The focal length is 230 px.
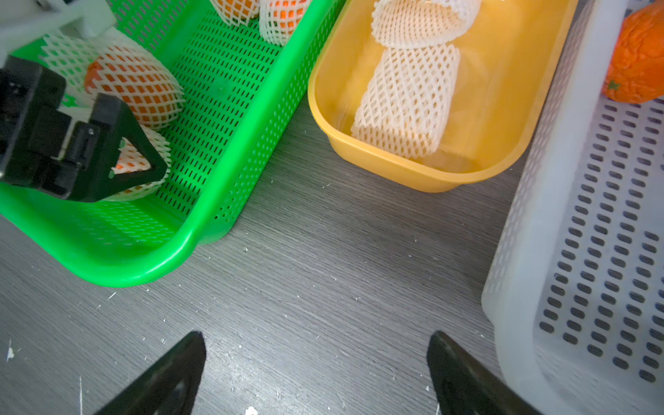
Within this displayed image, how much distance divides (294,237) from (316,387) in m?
0.122

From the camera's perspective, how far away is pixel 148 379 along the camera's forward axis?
0.066 metres

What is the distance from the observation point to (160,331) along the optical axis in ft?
0.757

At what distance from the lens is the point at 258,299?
0.222 metres

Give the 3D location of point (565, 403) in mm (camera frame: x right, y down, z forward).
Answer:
(98, 72, 93)

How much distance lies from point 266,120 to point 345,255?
0.129 meters

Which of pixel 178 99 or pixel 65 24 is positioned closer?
pixel 65 24

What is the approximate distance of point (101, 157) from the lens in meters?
0.154

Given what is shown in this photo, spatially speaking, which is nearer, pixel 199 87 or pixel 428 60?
pixel 428 60

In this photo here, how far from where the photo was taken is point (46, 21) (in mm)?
149

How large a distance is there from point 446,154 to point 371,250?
0.369 feet

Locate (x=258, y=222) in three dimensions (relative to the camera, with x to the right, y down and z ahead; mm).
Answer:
(-63, 12, 240)

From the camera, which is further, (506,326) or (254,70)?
(254,70)

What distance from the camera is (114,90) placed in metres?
0.212

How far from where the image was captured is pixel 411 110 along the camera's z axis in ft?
0.626

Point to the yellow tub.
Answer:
[503,150]

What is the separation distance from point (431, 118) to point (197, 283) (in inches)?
10.16

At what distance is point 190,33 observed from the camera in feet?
1.005
